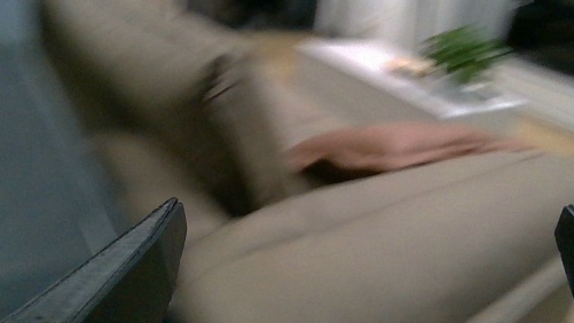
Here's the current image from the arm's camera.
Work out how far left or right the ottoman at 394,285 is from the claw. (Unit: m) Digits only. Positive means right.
0.060
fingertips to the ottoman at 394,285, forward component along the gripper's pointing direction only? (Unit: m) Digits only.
0.235
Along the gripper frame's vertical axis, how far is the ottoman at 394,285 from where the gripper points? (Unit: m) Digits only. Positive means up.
-0.288
